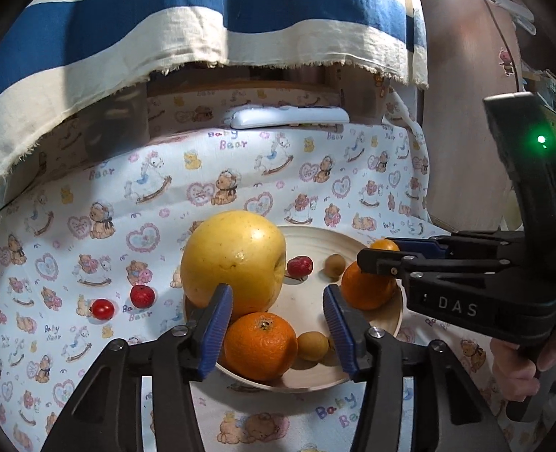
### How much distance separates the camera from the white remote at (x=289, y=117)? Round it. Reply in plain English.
In camera coordinates, the white remote at (x=289, y=117) has a depth of 22 centimeters.

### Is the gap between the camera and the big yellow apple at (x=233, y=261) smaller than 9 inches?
Yes.

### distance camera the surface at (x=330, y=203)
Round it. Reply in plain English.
The distance from the camera to the surface at (x=330, y=203) is 31 centimeters.

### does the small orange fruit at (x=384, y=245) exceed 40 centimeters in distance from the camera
No.

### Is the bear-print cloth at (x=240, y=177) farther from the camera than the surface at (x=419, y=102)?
No.

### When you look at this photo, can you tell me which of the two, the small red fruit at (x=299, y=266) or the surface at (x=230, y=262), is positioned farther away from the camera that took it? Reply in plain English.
From the camera's viewpoint, the farther of the small red fruit at (x=299, y=266) and the surface at (x=230, y=262) is the small red fruit at (x=299, y=266).

